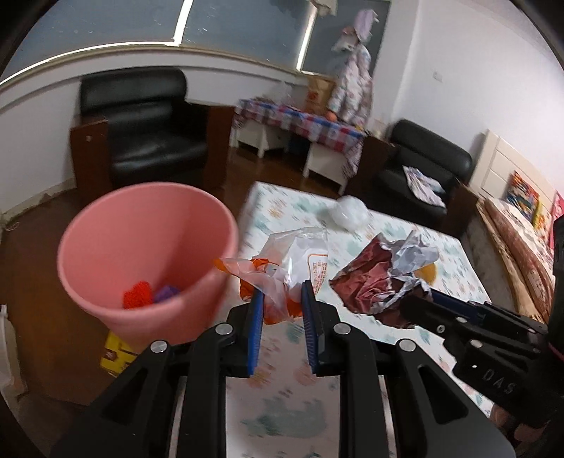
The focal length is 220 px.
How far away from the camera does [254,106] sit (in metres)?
1.794

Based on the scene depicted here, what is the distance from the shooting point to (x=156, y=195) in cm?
28.8

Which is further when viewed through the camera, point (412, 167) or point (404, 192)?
point (412, 167)

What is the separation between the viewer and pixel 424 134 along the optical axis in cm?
147.7

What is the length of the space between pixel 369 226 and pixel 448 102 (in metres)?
2.011

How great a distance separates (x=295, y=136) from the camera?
220.7 cm

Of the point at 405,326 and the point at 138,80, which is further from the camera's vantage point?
the point at 138,80

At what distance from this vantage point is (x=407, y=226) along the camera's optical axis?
0.425 meters

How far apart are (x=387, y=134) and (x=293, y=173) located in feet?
3.281

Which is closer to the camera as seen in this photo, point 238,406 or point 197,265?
point 238,406

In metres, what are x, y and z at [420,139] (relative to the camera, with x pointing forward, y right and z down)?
(1.496, 1.199, -0.806)

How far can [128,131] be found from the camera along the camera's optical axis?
0.961 metres

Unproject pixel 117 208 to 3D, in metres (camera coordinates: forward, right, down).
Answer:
(0.254, -0.247, -0.035)

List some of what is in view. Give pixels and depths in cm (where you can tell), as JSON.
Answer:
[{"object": "pink bin", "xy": [148, 254], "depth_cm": 32.0}, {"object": "yellow box", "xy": [115, 354]}]

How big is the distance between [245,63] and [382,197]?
1.726 metres

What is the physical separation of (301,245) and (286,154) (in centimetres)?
229.2

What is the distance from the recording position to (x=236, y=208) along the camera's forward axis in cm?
125.1

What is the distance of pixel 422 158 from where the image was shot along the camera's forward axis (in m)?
1.505
